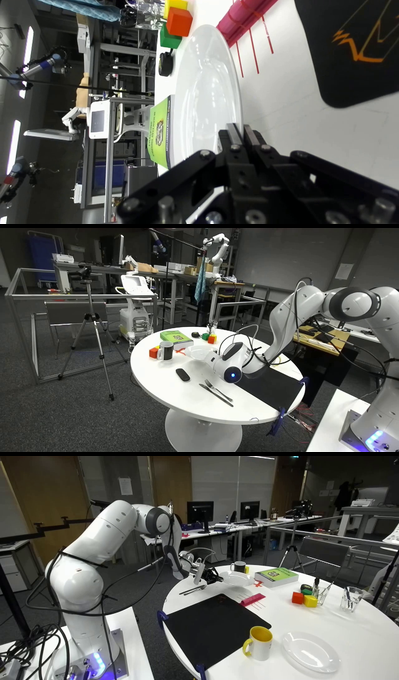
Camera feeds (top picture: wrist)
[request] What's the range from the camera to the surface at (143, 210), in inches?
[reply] 3.2 inches.
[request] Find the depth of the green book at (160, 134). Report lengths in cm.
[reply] 58.1 centimetres.
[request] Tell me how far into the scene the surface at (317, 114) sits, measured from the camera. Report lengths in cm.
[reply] 19.7 centimetres.
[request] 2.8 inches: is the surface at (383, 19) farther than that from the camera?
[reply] Yes.
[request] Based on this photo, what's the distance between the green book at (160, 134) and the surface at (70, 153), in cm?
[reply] 540.3 centimetres.
